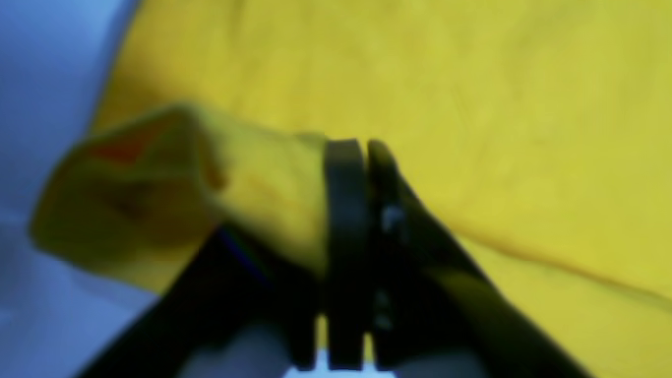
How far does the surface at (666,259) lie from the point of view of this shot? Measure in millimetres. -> 240 millimetres
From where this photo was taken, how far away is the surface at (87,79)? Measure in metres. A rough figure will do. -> 0.18 metres
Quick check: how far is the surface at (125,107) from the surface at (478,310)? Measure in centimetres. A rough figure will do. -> 15 centimetres
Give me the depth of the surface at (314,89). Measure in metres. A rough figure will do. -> 0.20 metres
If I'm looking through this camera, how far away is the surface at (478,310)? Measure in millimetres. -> 71 millimetres
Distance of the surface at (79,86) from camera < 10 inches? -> yes
